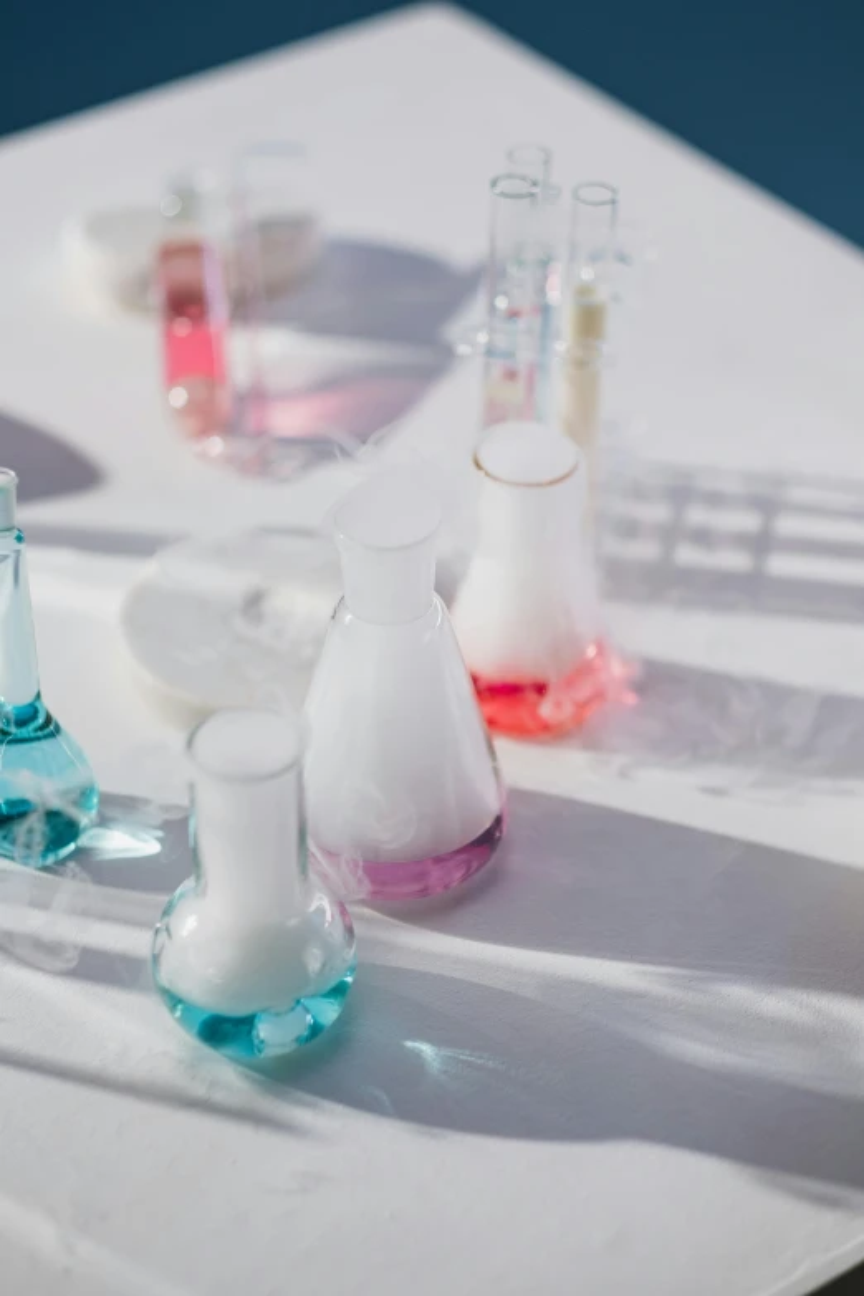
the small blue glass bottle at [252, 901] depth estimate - 85.0 cm
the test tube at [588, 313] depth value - 105.1 cm
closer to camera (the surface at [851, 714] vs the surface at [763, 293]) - the surface at [851, 714]
